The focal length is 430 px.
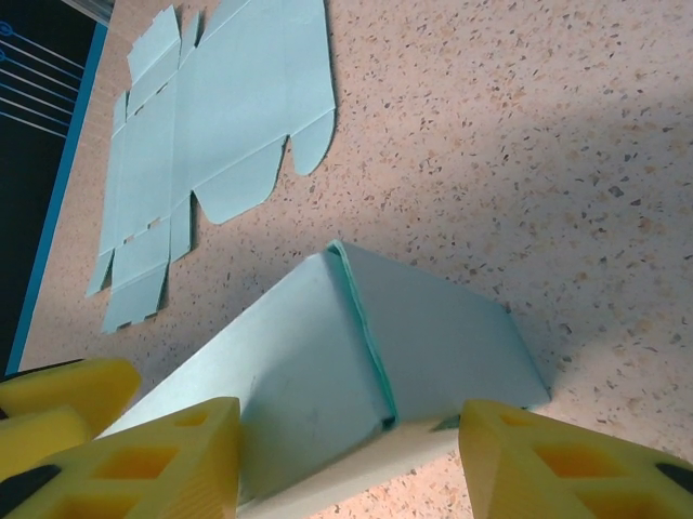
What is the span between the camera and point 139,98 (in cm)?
44.1

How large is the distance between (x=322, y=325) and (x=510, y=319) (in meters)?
0.10

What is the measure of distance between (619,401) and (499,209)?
82 mm

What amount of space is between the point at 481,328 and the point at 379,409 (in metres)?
0.07

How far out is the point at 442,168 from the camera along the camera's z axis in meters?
0.20

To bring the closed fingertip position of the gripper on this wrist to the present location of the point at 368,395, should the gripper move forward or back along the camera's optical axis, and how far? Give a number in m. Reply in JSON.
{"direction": "back", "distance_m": 0.020}

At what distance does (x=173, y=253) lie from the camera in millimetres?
333

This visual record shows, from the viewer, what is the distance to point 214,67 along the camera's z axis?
0.35 m

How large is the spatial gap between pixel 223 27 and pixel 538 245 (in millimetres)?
327

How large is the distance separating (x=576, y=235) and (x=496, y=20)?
11.1 centimetres

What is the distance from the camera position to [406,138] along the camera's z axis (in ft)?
0.70

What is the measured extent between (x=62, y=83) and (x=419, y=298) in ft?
2.39

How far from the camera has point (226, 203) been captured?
11.78 inches

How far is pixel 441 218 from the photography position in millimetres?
191

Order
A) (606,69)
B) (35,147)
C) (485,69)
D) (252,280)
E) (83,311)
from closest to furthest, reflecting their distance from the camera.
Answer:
(606,69)
(485,69)
(252,280)
(83,311)
(35,147)

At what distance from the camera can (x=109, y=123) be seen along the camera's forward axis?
490 mm

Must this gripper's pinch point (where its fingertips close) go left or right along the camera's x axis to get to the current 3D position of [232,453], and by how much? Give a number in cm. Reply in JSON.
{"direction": "left", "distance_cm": 2.4}

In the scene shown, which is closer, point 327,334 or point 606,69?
point 327,334

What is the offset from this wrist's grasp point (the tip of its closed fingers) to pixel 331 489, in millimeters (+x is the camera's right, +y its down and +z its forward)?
(-5, 21, 10)

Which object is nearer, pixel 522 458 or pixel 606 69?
pixel 522 458

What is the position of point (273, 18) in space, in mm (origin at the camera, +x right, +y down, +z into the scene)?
(-55, -180, 308)

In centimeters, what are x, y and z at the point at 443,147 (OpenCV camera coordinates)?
(4.5, -5.4, 19.8)

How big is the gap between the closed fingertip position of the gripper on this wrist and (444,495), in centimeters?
9.8

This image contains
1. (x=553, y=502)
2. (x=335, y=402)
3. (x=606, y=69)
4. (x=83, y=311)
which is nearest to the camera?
(x=553, y=502)

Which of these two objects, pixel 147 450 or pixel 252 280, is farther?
pixel 252 280

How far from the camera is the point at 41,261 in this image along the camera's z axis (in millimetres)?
593

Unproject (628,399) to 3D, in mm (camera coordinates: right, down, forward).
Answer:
(90, 44, 135)
